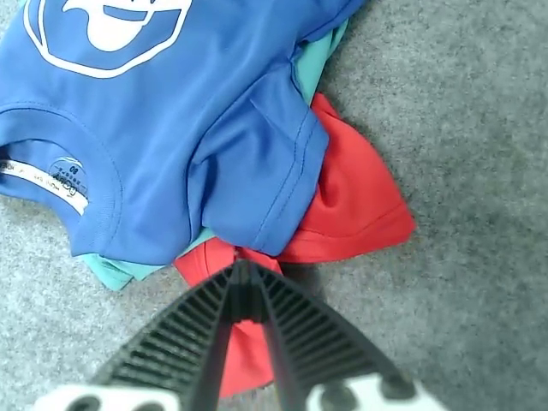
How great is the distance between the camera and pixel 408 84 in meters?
0.254

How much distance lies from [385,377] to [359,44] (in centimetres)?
23.4

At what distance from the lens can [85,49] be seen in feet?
0.791

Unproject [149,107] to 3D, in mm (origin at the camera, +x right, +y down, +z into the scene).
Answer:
(-73, -59, 230)

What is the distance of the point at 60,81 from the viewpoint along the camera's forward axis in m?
0.246

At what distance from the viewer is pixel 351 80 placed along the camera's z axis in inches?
10.19

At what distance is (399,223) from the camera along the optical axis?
0.227 m

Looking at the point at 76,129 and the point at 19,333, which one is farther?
the point at 19,333

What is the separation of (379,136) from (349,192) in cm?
5.9

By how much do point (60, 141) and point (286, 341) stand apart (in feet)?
0.745

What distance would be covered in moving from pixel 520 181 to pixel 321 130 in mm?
136

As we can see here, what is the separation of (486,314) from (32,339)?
0.302 meters

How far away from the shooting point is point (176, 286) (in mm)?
262

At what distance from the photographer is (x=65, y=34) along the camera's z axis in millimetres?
245

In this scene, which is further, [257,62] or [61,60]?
[61,60]

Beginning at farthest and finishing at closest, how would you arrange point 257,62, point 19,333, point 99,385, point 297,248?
point 19,333 → point 297,248 → point 257,62 → point 99,385

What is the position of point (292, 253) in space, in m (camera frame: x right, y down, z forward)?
(0.013, 0.029, 0.239)

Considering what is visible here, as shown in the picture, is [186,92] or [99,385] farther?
[186,92]

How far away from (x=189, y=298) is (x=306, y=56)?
16.2 centimetres

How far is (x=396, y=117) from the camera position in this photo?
252 mm

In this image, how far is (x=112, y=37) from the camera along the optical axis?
0.779 ft

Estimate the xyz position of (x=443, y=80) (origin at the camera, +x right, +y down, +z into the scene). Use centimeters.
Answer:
(11.2, -8.2, 25.2)

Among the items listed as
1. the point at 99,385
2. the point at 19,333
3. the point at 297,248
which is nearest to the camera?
the point at 99,385
